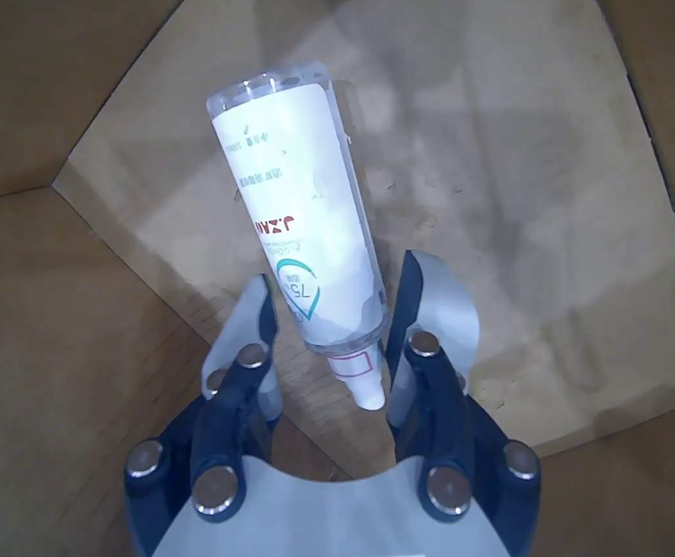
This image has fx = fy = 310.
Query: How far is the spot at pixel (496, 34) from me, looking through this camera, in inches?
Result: Approximately 3.7 inches.
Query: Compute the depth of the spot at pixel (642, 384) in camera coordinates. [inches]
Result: The camera is 5.9 inches from the spot at pixel (642, 384).
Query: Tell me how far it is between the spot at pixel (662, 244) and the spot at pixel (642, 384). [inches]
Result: 3.1 inches or so.
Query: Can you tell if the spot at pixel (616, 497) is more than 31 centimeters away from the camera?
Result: nope
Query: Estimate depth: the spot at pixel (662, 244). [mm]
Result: The spot at pixel (662, 244) sits about 115 millimeters away.
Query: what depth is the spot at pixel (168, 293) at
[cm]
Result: About 16.5 centimeters from the camera.
